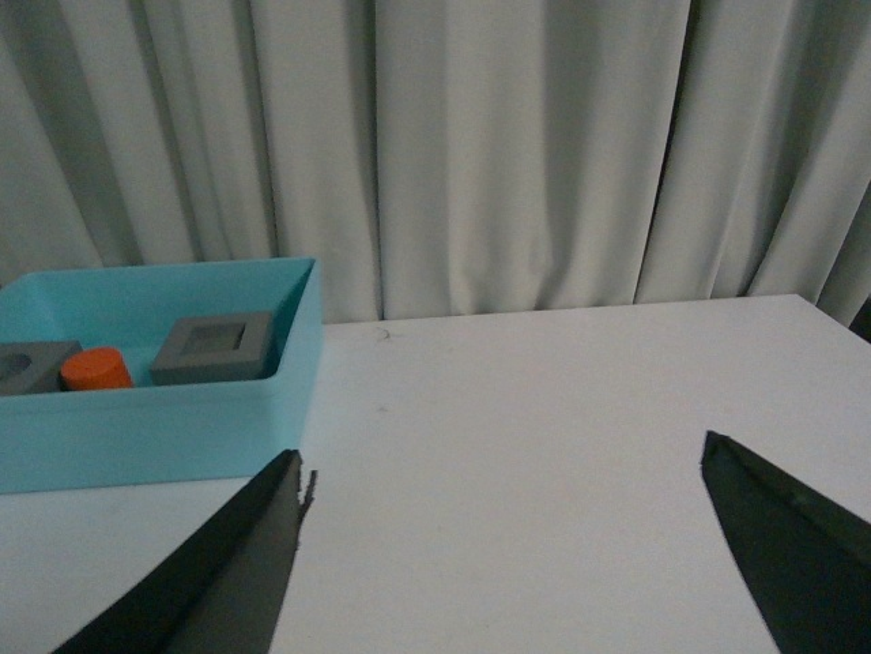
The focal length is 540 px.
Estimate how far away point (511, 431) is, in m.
0.50
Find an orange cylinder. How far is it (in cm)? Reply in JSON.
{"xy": [98, 368], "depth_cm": 45.1}
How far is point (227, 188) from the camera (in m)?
0.56
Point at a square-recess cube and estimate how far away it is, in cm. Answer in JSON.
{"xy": [210, 348], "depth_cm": 47.9}
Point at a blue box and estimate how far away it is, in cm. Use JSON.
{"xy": [143, 435], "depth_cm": 41.4}
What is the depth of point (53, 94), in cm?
53.0
